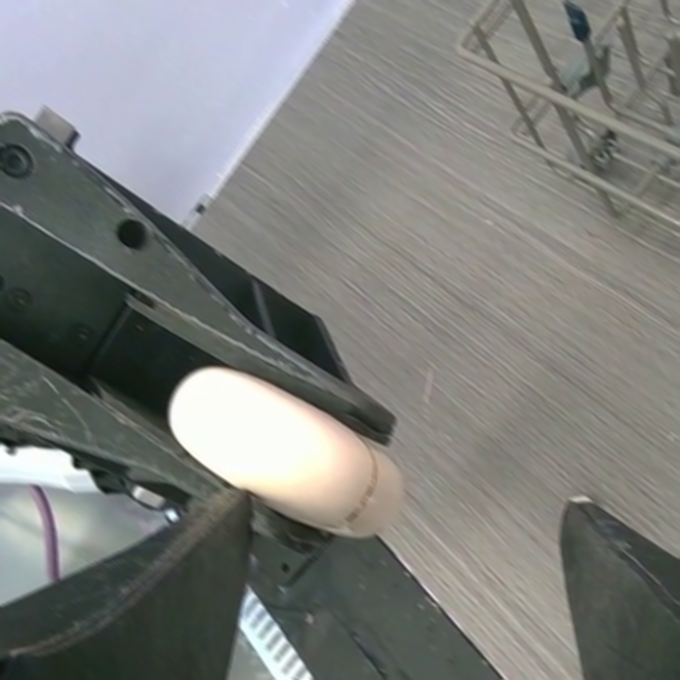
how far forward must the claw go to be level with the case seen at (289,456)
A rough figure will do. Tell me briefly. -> About 7 mm along the axis.
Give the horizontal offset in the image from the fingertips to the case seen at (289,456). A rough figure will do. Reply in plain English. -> 23 mm to the left to line up with the case seen at (289,456).
